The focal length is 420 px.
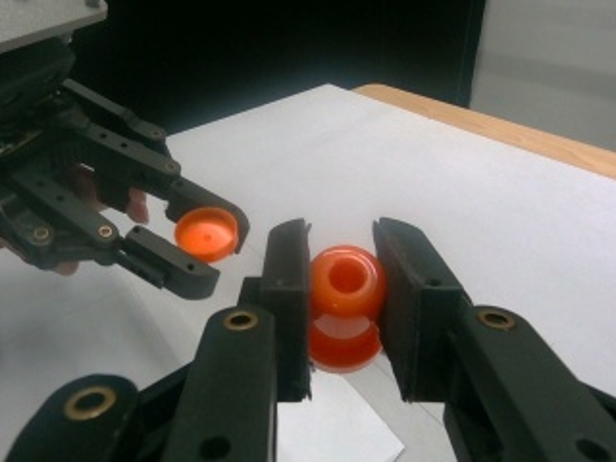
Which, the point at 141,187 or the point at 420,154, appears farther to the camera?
the point at 420,154

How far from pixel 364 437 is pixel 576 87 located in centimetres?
163.1

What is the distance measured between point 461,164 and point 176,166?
31.1cm

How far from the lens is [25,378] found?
25.4 centimetres

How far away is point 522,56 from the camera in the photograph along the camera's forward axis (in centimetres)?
150.0

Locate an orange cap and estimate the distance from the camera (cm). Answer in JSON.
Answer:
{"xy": [206, 233], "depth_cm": 17.9}

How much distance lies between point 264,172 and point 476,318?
0.385m

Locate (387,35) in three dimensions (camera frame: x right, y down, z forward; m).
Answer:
(0.233, -0.572, 1.219)

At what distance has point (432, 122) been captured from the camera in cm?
50.3

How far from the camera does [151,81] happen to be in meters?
0.820

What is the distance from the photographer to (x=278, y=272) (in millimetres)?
72

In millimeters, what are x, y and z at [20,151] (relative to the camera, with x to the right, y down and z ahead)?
(-116, -32, 166)

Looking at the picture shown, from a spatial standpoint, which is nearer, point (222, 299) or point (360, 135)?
point (222, 299)

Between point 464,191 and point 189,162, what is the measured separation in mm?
292

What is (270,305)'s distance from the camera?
0.068m

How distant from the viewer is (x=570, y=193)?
365 millimetres

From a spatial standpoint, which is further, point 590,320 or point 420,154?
point 420,154

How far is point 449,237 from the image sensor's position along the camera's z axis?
0.329m
